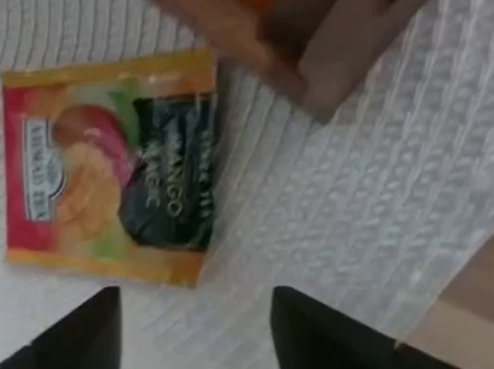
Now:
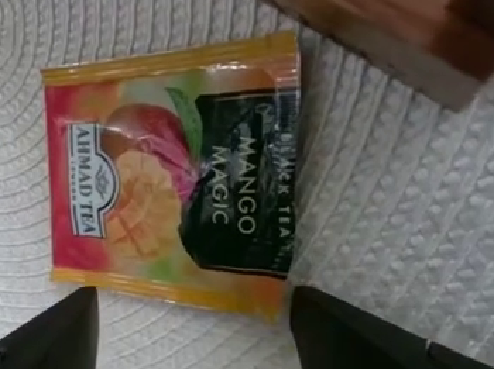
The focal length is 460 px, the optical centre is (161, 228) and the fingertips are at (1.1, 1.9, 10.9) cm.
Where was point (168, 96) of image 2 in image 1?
[110, 98]
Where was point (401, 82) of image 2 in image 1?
[284, 98]
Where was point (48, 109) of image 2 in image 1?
[5, 106]
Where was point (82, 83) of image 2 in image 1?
[36, 85]
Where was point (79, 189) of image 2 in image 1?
[32, 178]
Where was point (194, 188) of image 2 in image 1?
[131, 176]
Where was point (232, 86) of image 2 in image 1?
[161, 92]
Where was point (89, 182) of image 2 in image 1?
[41, 172]
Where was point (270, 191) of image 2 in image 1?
[193, 179]
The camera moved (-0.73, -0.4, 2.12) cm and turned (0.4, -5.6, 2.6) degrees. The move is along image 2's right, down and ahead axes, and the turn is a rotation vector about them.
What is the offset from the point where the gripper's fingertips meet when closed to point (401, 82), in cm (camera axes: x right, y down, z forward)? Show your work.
Match in image 1: (284, 98)
Lens distortion: small
Corrected for the turn = (284, 98) rotated by (-0.4, 5.6, -2.6) degrees = (327, 91)
Parallax in x = 327 − 401 = -74 px
Pixels from centre = 327 − 161 = 166 px
Depth = (focal length × move right − pixels from centre × move ahead) ÷ parallax = (460 × (-0.73) − 166 × 2.12) ÷ (-74) = (-335.8 − 351.92) ÷ (-74) = -687.72 ÷ (-74) = 9.3 cm
Right of the camera = (x − centre x) × depth ÷ focal length = (401 − 161) × 9.3 ÷ 460 = 4.9 cm
Down from the camera = (y − centre y) × depth ÷ focal length = (82 − 228) × 9.3 ÷ 460 = -3.0 cm
Offset = (right, down, depth) − fingertips = (4.9, -3.0, 9.3) − (1.1, 1.9, 10.9) = (3.8, -4.9, -1.6) cm
Would closing now pinch that exact spot? no
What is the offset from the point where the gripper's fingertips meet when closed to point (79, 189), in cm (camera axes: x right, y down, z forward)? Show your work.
Match in image 1: (32, 178)
Lens distortion: too large to triangulate
Estimated depth ≈ 13.0 cm
Right of the camera = (x − centre x) × depth ÷ focal length = (79 − 161) × 13.0 ÷ 460 = -2.3 cm
Down from the camera = (y − centre y) × depth ÷ focal length = (189 − 228) × 13.0 ÷ 460 = -1.1 cm
Offset = (right, down, depth) − fingertips = (-2.3, -1.1, 13.0) − (1.1, 1.9, 10.9) = (-3.4, -3.0, 2.1) cm
Would closing now pinch that exact spot? no
